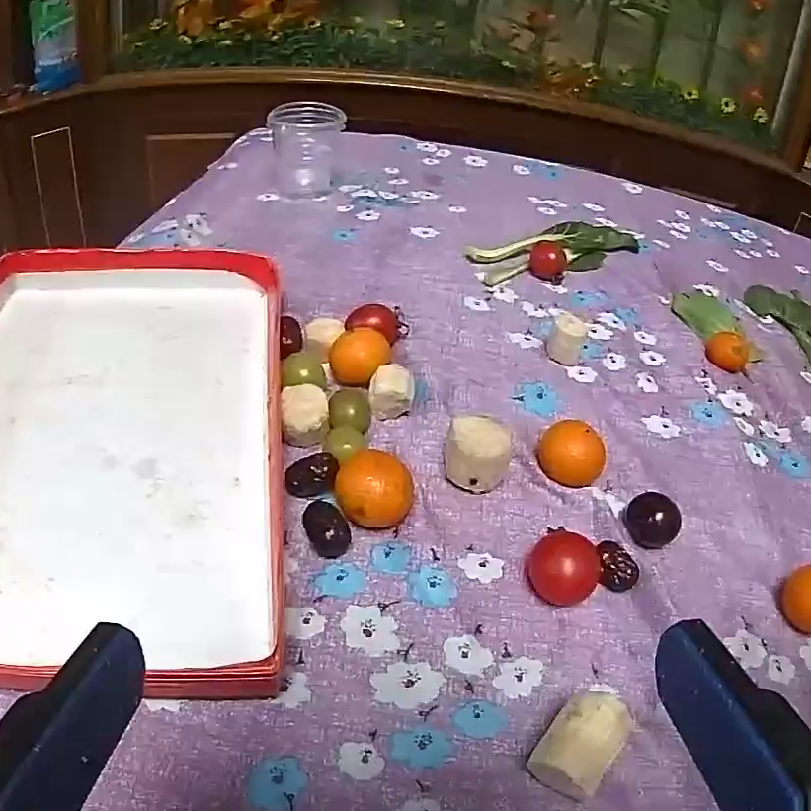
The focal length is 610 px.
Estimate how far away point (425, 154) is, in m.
0.70
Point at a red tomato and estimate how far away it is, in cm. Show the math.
Pixel: (563, 561)
Endpoints: (537, 594), (589, 542)
Apparent size = √((589 - 537)² + (594 - 542)²) = 74 px
Physical size ≈ 3.2 cm
Distance from the camera = focal length × physical size / apparent size = 610 × 3.2 / 74 = 26.4 cm
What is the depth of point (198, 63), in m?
1.16
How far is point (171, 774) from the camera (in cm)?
18.7
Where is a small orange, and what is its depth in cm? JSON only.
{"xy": [810, 597], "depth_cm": 24.8}
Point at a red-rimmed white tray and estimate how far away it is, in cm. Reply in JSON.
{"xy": [80, 458], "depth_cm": 28.1}
